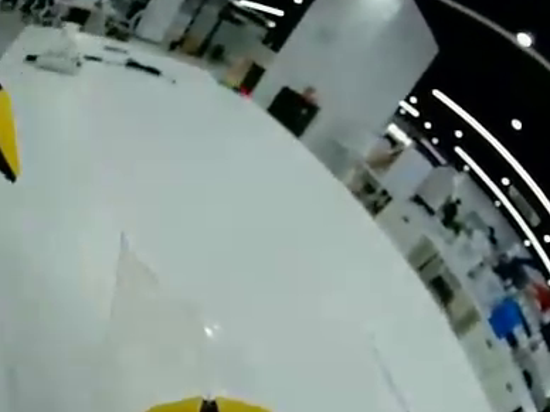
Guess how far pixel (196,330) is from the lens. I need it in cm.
26.6 cm, roughly.
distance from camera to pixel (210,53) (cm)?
467.2 cm.
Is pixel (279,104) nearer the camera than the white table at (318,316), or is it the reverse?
I'd say the white table at (318,316).
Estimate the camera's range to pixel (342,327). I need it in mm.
It's roughly 434 mm from the lens.
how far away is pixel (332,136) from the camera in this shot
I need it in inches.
That's 102.9 in.
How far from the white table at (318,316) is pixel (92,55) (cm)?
That's roughly 101.9 cm.
